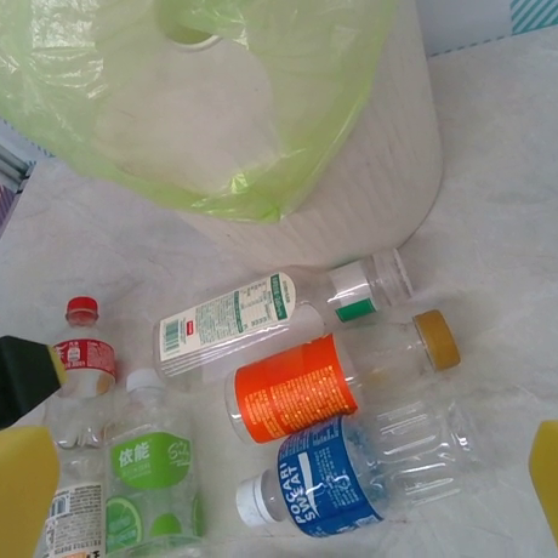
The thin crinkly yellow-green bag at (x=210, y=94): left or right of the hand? left
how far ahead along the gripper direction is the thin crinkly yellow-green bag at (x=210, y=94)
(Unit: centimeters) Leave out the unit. 16.0
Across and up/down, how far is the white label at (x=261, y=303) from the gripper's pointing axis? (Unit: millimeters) 20 to the left, 107 down
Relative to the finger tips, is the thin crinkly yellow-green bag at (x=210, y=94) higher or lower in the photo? higher
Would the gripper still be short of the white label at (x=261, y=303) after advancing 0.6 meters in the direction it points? no
